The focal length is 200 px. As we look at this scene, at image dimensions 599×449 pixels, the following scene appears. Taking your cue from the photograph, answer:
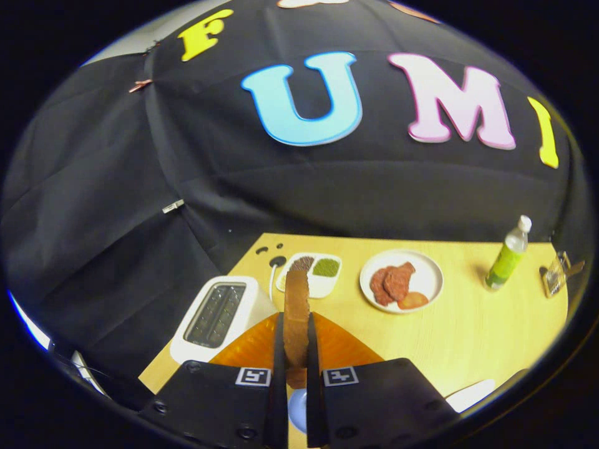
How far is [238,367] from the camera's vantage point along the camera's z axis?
0.062 meters

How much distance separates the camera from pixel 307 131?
51.5 centimetres

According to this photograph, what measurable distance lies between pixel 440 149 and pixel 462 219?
9.94 inches

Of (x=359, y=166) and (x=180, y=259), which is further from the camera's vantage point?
(x=180, y=259)

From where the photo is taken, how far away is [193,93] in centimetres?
52.1

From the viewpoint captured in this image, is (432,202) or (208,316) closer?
(208,316)

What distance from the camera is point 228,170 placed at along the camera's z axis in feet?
2.323

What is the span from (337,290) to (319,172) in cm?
38.2

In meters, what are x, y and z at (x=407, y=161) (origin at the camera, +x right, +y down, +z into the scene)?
(0.281, -0.192, 0.462)

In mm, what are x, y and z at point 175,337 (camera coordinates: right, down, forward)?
(-196, 200, 229)

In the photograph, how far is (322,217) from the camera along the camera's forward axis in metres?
0.683

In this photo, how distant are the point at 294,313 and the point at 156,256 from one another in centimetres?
81.8

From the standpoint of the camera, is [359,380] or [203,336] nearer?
[359,380]

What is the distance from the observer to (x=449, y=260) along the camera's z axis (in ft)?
1.429

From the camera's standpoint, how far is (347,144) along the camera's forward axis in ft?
1.645

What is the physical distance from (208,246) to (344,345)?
3.049 feet

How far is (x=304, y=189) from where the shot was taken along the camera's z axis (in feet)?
2.113

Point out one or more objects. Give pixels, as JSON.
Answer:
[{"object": "table", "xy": [475, 337]}]
